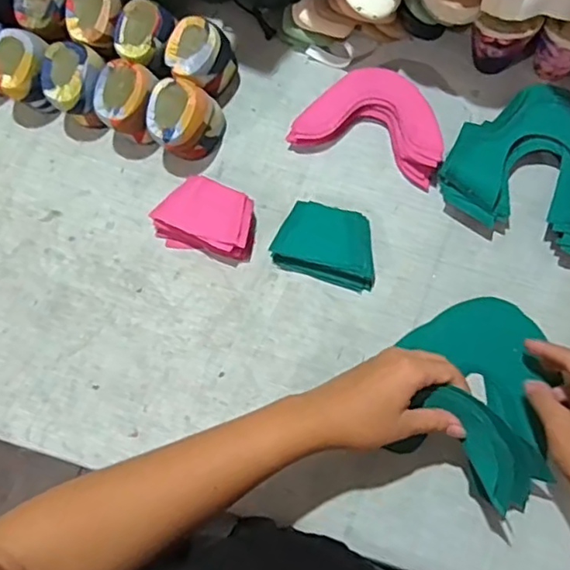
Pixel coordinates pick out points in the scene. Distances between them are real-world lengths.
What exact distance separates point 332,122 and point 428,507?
1.143 feet

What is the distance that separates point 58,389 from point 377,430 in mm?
290

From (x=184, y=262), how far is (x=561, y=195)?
342 millimetres

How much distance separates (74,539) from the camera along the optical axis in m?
0.346

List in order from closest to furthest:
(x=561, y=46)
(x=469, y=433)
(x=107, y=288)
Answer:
1. (x=469, y=433)
2. (x=561, y=46)
3. (x=107, y=288)

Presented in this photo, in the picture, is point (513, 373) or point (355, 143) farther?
point (355, 143)

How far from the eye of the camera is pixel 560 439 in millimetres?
441

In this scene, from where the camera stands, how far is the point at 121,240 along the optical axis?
0.578m

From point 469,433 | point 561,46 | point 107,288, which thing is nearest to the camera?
point 469,433

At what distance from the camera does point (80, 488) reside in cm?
36.0

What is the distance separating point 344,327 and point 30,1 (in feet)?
1.378

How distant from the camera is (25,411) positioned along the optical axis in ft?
1.794

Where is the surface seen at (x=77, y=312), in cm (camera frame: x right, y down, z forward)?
(-18.6, 2.4, 56.8)

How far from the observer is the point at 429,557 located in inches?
19.60

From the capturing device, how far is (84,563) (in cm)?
34.5

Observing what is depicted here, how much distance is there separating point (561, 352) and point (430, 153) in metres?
0.209

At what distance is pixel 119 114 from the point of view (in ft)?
1.795

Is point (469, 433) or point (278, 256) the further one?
point (278, 256)

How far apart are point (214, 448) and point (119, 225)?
269mm

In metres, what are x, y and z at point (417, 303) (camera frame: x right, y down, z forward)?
(0.120, 0.017, 0.547)

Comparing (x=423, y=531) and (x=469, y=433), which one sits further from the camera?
(x=423, y=531)

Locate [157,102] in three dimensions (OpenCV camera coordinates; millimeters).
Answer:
(-112, -161, 540)

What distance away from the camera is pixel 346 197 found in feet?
1.876
